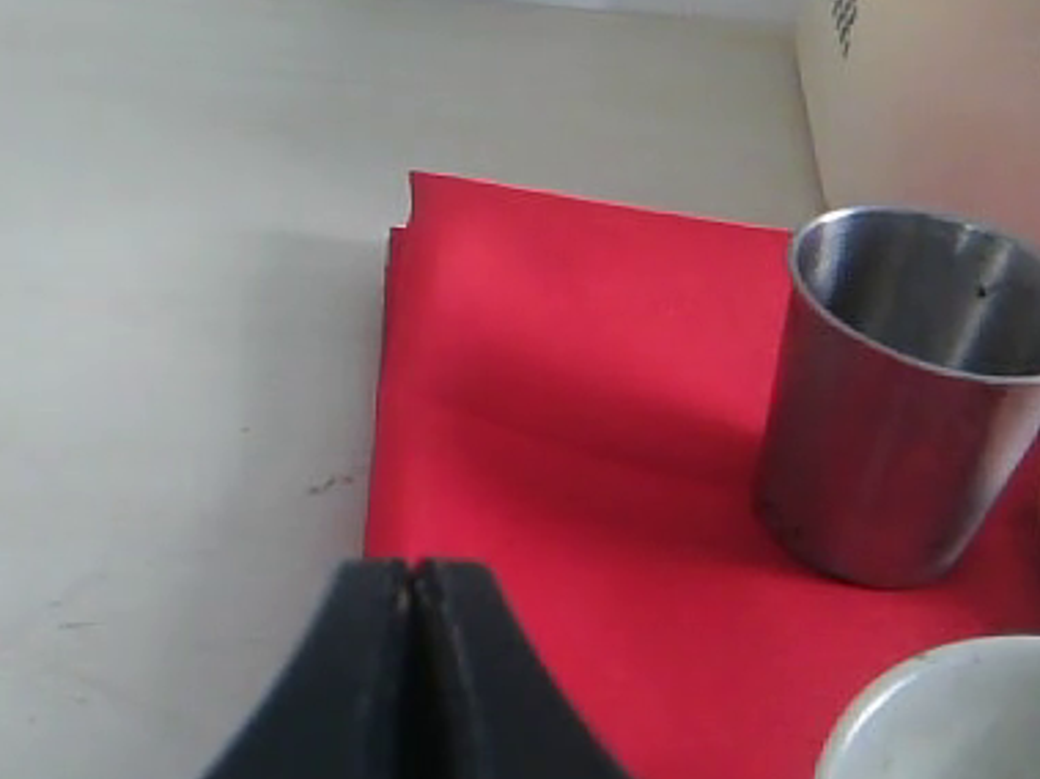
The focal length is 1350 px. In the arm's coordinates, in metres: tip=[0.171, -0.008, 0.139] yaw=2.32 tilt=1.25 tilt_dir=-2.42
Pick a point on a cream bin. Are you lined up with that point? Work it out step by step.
Cream bin: at (967, 61)
Going straight down, the gripper lands: below the picture
Error right in the picture ≈ 0.193 m
Error up in the picture ≈ 0.326 m
Picture right, in the arm's axes = (cos(yaw), sin(yaw)) = (cos(2.32), sin(2.32)) = (-0.681, 0.732)
Picture up, in the arm's axes = (-sin(yaw), cos(yaw)) = (-0.732, -0.681)
Move = error right × picture right + error up × picture up = 0.193 × (-0.681, 0.732) + 0.326 × (-0.732, -0.681) = (-0.370, -0.081) m
Goal = tip + move = (0.171, -0.008) + (-0.370, -0.081) = (-0.199, -0.089) m
Distance to move = √((-0.370)² + (-0.081)²) = 0.379 m
Lined up (within 0.02 m)? 0.379 ≥ 0.02, so no
